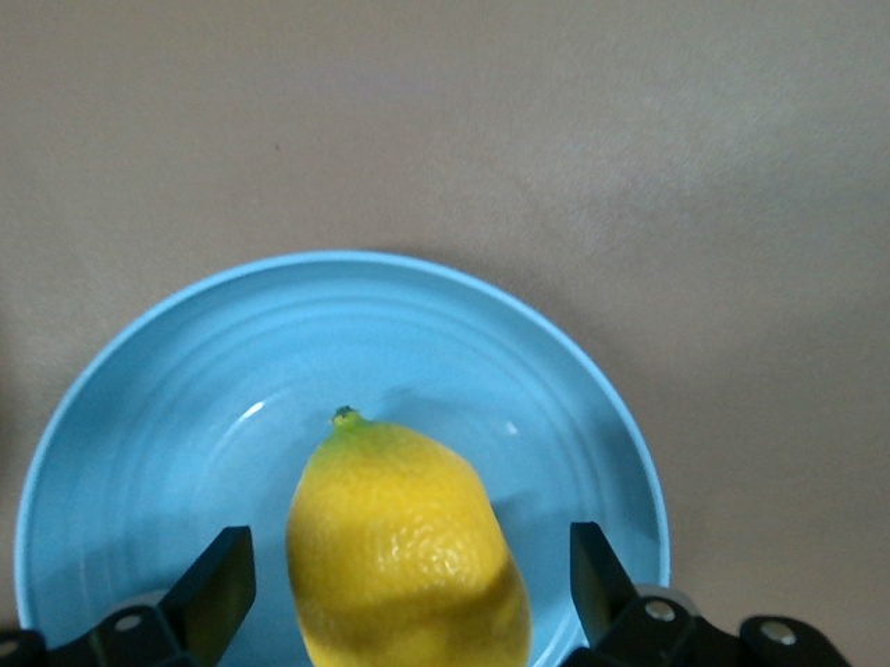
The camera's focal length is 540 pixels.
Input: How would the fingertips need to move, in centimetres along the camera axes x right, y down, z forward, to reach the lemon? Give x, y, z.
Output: (0.1, -1.1, -4.5)
